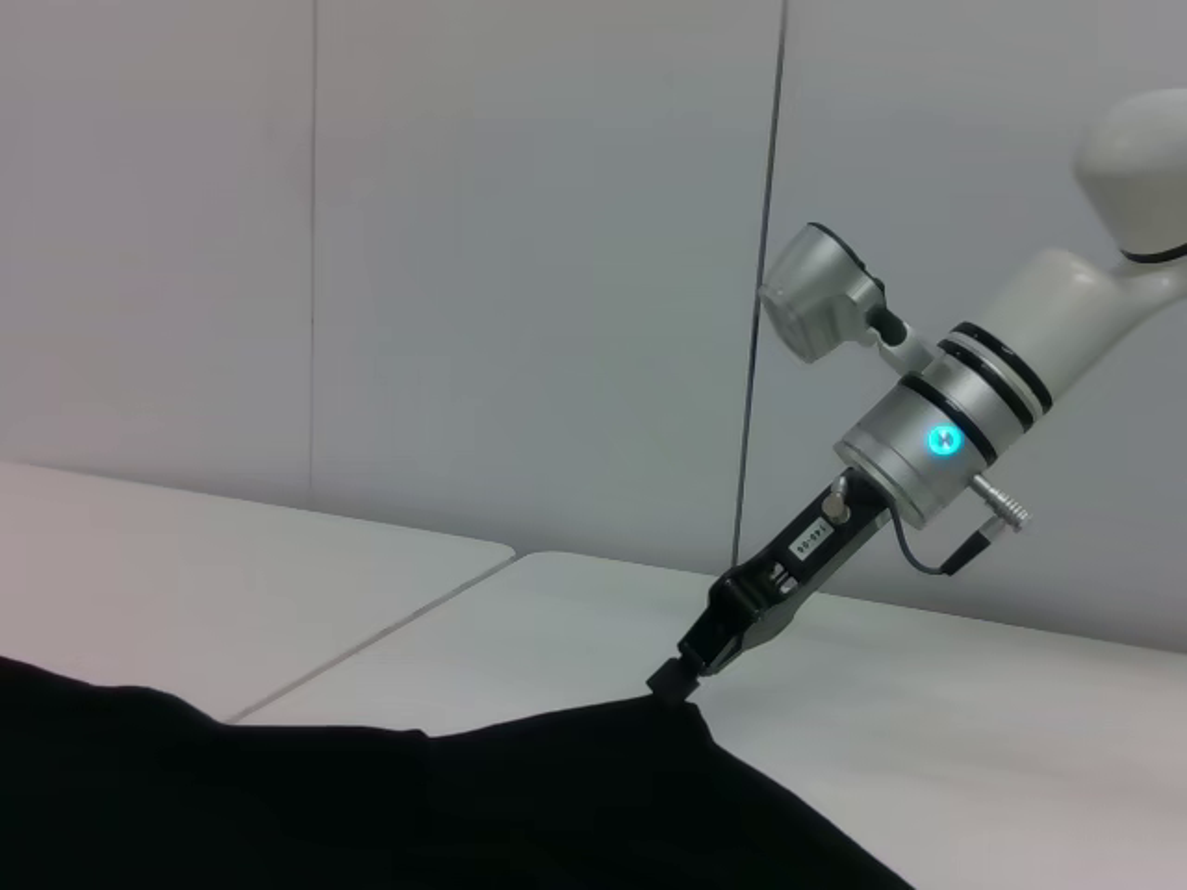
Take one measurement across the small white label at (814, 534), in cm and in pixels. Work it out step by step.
True size: about 2.1 cm
Edge pixels: (794, 555), (826, 523)
Size in pixels = sqrt((826 - 794)^2 + (555 - 523)^2) = 45 px
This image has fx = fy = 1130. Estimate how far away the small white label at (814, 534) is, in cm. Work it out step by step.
Distance = focal length * true size / size in pixels = 1130 * 2.1 / 45 = 52.7 cm
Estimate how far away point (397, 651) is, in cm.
66.0
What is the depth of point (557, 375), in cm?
88.0
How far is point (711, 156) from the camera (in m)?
0.811
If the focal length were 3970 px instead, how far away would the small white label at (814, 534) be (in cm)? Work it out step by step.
Distance = focal length * true size / size in pixels = 3970 * 2.1 / 45 = 185.3 cm
